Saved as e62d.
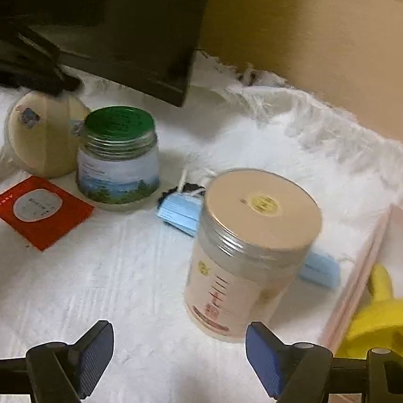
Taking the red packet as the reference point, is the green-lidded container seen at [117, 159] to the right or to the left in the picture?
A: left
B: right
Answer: B: right
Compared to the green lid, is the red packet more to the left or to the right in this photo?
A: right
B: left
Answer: B: left
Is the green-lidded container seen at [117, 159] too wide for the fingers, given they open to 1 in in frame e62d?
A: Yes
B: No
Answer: A: Yes
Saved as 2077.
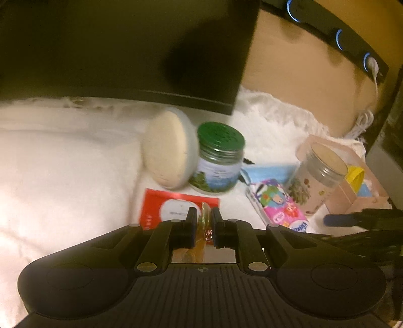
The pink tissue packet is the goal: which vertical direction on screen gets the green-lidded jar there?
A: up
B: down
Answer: B: down
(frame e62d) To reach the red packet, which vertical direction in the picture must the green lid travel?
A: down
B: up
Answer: A: down
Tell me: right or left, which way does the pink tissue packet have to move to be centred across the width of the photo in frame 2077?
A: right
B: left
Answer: B: left
